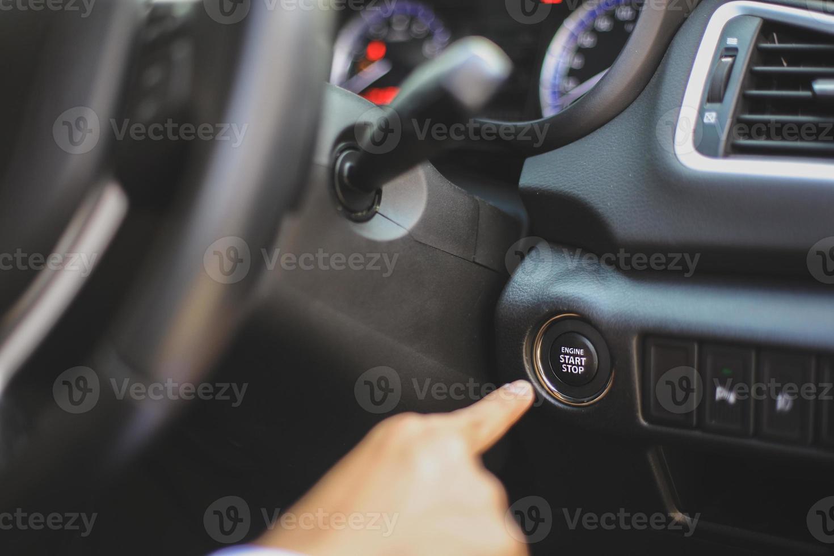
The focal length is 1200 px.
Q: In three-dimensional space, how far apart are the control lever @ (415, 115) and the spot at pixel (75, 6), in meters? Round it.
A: About 0.19 meters.
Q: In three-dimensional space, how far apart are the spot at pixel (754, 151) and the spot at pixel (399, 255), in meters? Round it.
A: About 0.23 meters.
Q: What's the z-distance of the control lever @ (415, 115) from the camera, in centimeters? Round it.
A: Approximately 57 centimeters.
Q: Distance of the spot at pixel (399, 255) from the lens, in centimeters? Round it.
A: Maybe 70 centimeters.
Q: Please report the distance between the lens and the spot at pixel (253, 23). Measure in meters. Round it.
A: It's roughly 0.57 meters from the lens.
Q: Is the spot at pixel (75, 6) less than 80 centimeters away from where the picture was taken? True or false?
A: True
